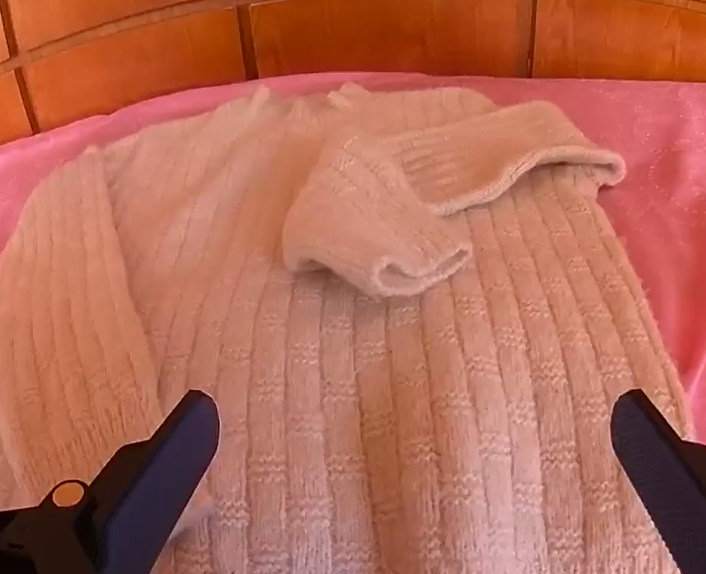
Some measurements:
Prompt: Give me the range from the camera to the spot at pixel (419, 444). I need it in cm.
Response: 18.3

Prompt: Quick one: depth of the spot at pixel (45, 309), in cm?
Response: 28.3

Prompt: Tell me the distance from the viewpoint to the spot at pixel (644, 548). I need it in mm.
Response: 141

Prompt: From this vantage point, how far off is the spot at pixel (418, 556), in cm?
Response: 15.5

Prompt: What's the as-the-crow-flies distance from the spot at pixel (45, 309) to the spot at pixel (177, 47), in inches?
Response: 16.9

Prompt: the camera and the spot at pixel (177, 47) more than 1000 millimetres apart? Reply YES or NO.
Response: NO

